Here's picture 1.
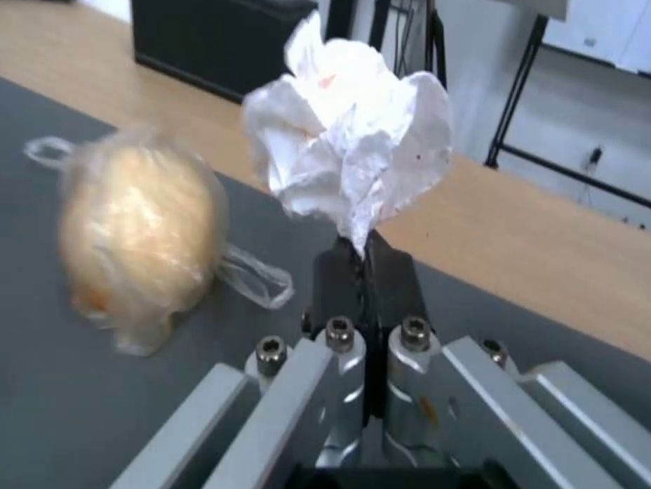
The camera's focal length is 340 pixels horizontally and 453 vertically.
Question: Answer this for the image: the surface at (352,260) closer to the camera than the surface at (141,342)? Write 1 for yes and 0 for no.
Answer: 1

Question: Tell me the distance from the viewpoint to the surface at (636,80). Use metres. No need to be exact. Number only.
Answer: 2.06

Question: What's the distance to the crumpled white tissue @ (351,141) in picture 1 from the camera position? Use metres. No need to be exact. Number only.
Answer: 0.11

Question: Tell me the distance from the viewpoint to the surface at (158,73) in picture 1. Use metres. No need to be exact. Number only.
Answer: 0.42

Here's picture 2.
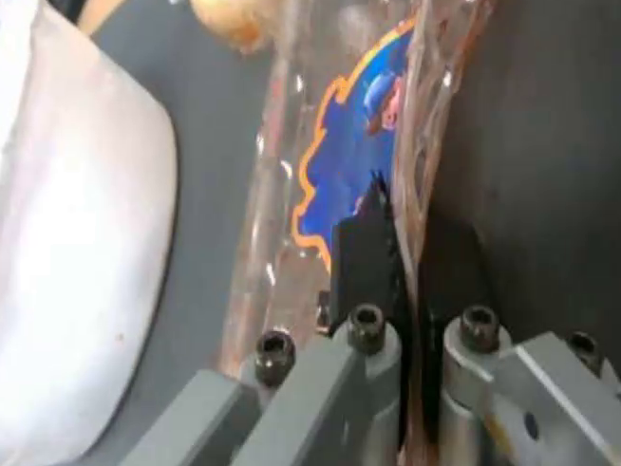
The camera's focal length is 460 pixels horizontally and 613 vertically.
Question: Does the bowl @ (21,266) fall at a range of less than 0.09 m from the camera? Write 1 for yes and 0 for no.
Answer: 0

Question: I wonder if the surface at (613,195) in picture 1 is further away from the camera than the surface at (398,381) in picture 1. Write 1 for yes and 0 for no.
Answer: 1

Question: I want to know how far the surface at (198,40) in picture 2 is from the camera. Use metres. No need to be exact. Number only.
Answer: 0.33

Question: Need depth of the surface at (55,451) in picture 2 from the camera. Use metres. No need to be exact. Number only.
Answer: 0.28

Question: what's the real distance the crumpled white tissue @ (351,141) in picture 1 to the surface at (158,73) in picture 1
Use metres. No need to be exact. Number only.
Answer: 0.40

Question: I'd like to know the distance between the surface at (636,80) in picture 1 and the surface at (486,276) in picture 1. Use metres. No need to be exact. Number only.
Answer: 2.62

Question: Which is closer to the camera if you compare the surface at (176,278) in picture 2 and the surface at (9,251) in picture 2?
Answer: surface at (9,251) in picture 2

